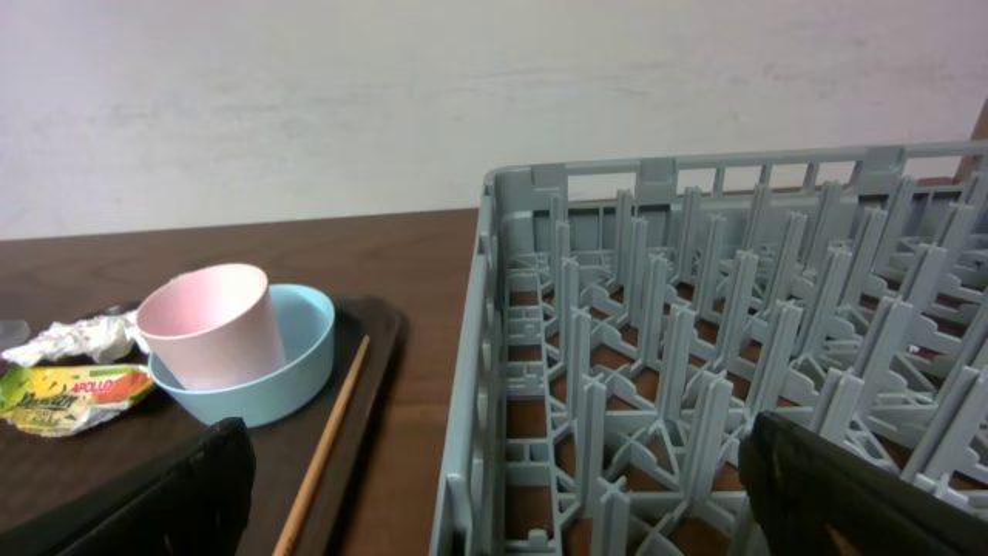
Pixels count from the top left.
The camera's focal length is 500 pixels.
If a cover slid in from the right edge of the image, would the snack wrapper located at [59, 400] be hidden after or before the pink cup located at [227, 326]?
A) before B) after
B
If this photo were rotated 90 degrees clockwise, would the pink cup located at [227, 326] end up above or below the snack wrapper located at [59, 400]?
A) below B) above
A
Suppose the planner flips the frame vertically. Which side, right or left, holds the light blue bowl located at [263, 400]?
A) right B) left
B
